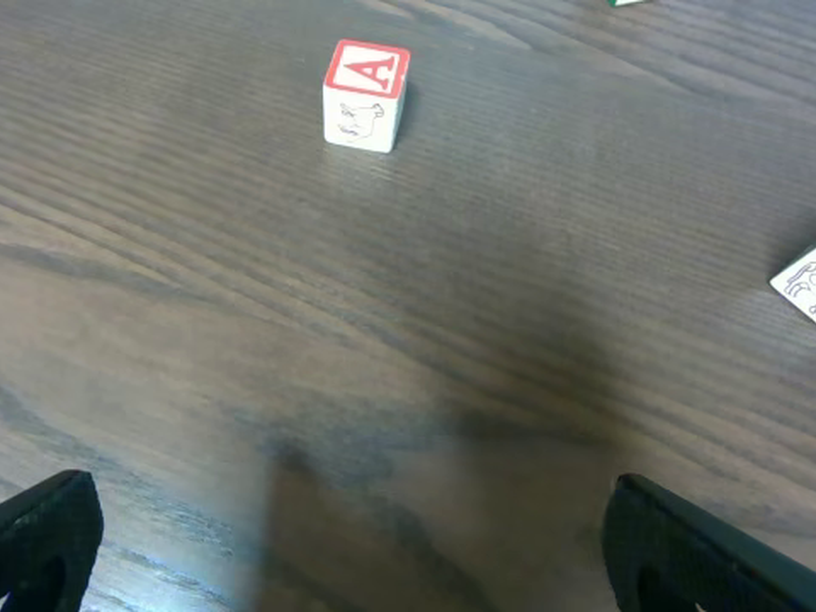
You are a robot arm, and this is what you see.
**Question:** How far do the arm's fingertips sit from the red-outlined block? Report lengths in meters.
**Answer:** 0.180

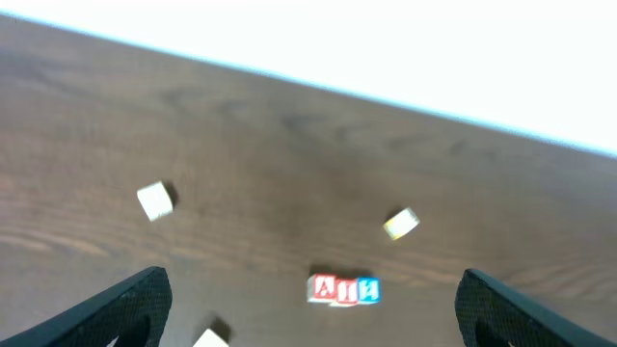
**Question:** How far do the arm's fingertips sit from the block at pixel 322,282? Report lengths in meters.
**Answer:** 0.311

